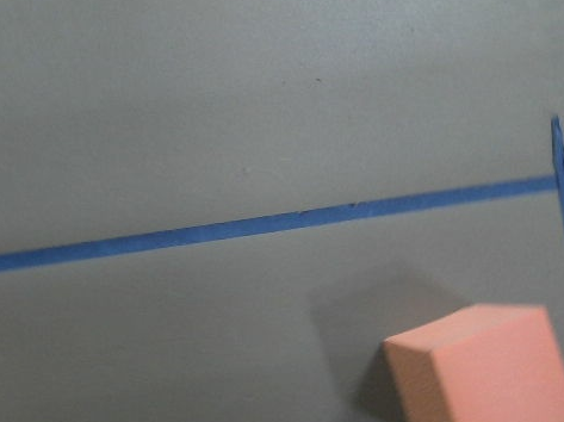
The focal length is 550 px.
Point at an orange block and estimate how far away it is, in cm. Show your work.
Pixel: (487, 383)
Edge pixels: (403, 411), (561, 357)
Span in pixels = √((561 - 403)² + (411 - 357)²) = 167 px
Physical span ≈ 8.8 cm
Depth = focal length · physical span / span in pixels = 550 · 8.8 / 167 = 29.0 cm
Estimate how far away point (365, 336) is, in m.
0.324
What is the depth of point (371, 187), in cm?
33.1
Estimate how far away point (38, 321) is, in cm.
30.8
